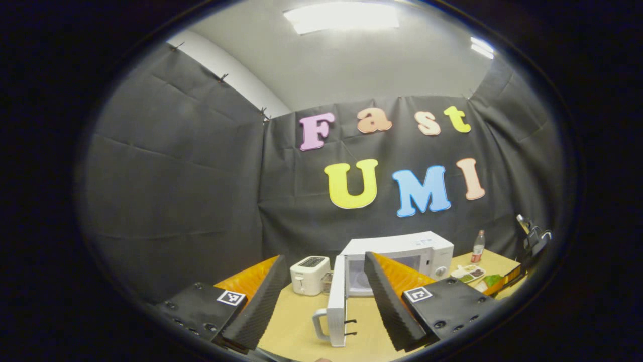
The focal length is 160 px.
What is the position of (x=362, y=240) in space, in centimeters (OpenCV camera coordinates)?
(20.7, 32.4, 74.4)

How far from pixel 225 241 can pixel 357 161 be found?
1.033m

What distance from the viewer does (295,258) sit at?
100.0 centimetres

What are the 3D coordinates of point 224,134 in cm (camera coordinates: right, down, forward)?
(-68.8, -39.3, 94.2)

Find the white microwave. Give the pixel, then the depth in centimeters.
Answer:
(402,254), 47.4 centimeters

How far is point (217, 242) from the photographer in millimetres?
722

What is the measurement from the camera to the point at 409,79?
66.71 inches

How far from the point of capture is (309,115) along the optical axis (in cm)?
135.9

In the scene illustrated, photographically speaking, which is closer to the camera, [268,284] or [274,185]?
[268,284]

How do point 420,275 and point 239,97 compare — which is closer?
point 420,275

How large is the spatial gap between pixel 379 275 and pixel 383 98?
59.87 inches

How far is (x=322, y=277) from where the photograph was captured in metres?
0.641

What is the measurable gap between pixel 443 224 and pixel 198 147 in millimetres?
1602

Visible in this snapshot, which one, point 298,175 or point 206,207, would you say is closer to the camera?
point 206,207

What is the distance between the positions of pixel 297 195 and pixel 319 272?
2.027ft

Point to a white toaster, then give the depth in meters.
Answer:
(310,274), 0.595 meters

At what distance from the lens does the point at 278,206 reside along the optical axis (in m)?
1.097

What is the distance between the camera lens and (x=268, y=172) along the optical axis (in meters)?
1.208

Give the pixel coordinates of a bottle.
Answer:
(478, 246)

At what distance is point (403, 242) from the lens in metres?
0.597
